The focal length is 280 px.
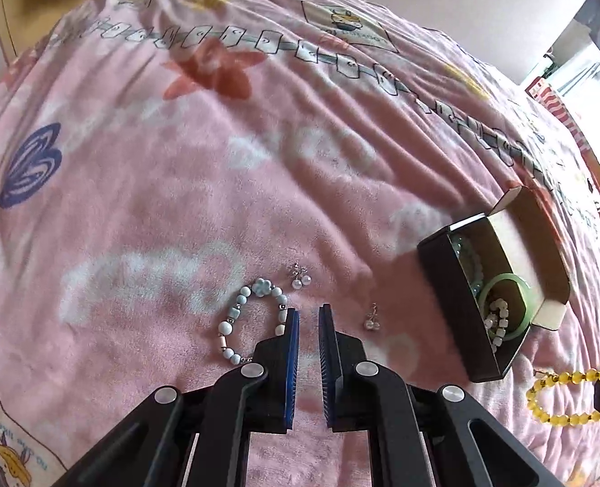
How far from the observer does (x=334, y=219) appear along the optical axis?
248mm

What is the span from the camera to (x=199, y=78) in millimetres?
291

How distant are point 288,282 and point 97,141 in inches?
9.67

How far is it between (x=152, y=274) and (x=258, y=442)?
0.15m

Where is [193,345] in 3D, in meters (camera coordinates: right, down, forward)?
(-0.078, 0.074, 0.183)

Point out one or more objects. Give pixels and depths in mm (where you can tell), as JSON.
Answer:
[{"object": "blue-and-white bead bracelet", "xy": [248, 324]}, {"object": "pink printed blanket", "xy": [217, 166], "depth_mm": 239}]

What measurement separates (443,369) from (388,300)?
8.8cm

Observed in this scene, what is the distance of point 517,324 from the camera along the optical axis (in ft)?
0.77

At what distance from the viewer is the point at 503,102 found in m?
0.48

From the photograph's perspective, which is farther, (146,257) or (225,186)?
(225,186)

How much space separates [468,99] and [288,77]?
0.33 m

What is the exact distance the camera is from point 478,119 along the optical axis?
0.38m

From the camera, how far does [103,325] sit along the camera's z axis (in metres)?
0.17

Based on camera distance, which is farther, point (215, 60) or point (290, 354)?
point (215, 60)

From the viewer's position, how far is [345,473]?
16.3 centimetres

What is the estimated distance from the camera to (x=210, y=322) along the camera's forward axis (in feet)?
0.63

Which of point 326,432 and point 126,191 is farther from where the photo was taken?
point 126,191

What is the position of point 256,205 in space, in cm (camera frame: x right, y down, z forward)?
(-3.7, -3.2, 23.3)
